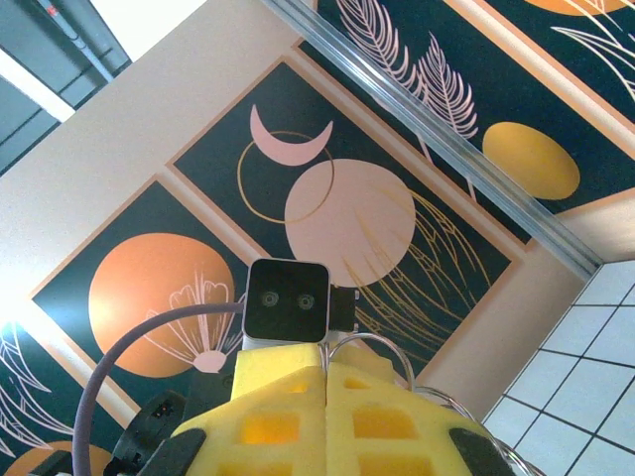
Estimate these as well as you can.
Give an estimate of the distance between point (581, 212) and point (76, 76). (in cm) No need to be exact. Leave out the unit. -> 350
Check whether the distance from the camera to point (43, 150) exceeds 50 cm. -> yes
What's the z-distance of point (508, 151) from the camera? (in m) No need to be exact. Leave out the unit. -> 0.69
